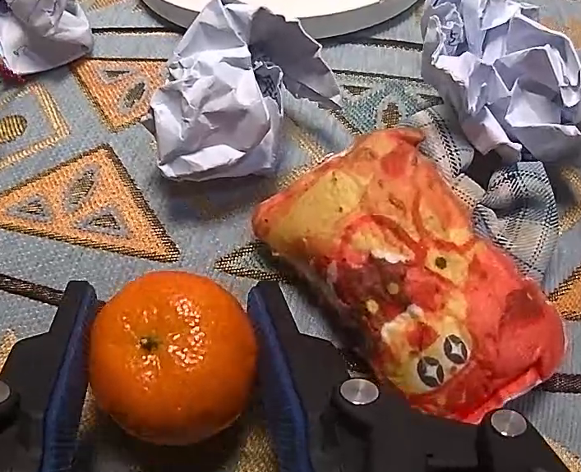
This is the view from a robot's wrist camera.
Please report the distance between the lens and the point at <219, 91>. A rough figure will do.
0.13 metres.

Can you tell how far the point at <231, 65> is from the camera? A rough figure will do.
0.13 metres.

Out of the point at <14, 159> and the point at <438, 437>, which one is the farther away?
The point at <14, 159>.

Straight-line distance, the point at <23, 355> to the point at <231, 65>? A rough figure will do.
0.09 metres.

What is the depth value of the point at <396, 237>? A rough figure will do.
0.12 metres.

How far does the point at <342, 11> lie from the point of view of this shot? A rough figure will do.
0.18 metres.

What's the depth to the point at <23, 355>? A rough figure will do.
0.09 metres.

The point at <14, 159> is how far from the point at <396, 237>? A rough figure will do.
0.14 metres.

